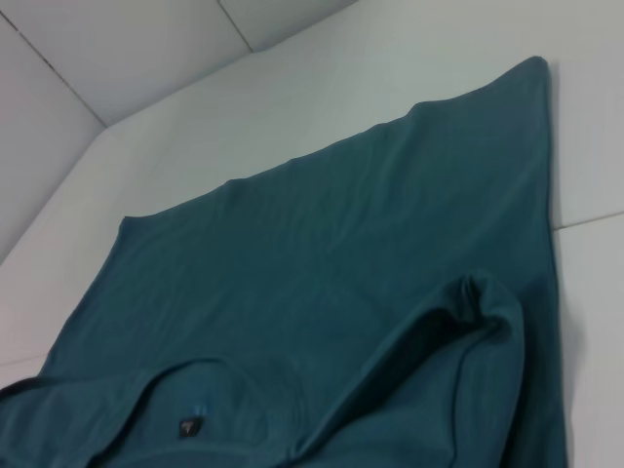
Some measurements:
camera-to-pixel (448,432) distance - 12.3 inches.
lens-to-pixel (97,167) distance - 41.1 inches.
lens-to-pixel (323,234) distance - 20.0 inches.
